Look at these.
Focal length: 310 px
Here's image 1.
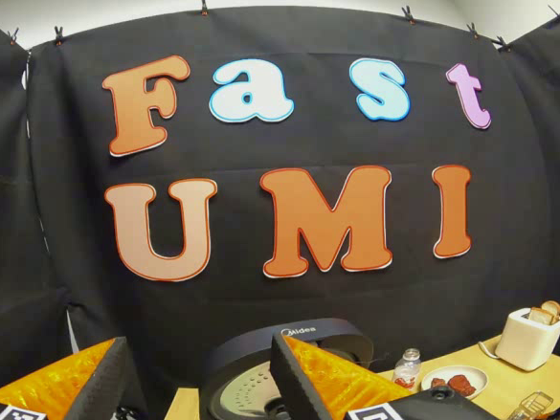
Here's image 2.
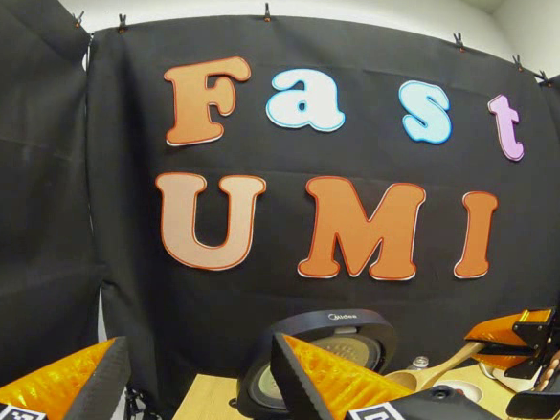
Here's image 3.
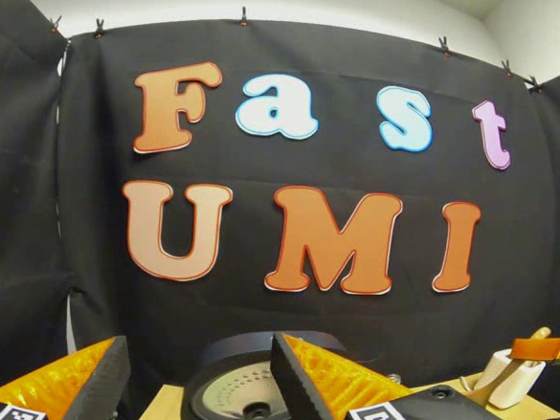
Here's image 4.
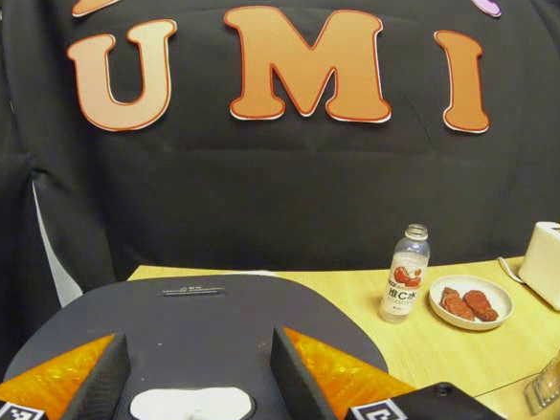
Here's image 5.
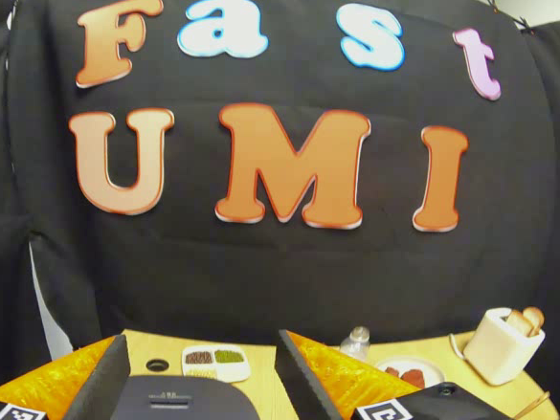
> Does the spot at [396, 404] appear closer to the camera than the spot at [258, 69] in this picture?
Yes
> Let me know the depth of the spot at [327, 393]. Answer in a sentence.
That's 0.097 m.
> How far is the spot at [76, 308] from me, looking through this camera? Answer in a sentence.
I'd say 0.822 m.
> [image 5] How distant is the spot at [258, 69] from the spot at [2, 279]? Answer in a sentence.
They're about 0.967 m apart.
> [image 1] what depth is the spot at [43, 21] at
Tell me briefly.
Roughly 0.728 m from the viewpoint.
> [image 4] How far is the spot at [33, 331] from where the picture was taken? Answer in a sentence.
Its depth is about 0.628 m.
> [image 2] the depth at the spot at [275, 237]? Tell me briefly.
Around 0.843 m.
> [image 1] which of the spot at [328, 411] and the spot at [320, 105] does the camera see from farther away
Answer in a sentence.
The spot at [320, 105] is deeper.
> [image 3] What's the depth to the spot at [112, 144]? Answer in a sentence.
The depth is 0.825 m.
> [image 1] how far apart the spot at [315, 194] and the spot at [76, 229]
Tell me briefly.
0.698 m
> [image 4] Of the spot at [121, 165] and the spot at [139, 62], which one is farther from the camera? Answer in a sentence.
That's the spot at [121, 165].
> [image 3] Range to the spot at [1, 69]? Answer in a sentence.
The spot at [1, 69] sits about 0.473 m away.
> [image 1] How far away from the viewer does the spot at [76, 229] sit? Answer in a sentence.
I'd say 0.758 m.
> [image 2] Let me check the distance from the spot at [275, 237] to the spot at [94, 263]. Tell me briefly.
Approximately 0.577 m.
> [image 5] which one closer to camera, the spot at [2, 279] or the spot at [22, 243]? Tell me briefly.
The spot at [2, 279], it seems.
